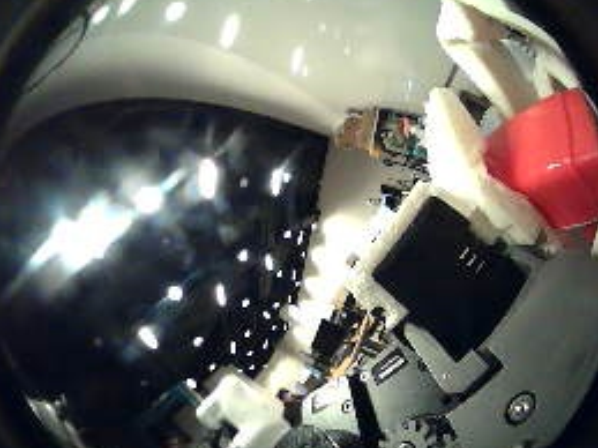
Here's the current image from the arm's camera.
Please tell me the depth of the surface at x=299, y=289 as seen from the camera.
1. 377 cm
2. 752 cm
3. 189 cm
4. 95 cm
2
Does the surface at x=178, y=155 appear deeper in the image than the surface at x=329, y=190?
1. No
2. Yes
1
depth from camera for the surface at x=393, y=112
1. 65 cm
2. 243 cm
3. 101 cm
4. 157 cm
4
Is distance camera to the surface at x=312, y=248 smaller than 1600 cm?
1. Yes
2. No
1
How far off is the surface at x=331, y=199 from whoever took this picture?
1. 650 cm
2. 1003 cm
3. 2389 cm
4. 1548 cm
1
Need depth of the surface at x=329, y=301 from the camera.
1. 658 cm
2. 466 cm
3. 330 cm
1
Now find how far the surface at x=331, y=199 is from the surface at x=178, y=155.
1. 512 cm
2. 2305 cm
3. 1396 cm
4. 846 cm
1
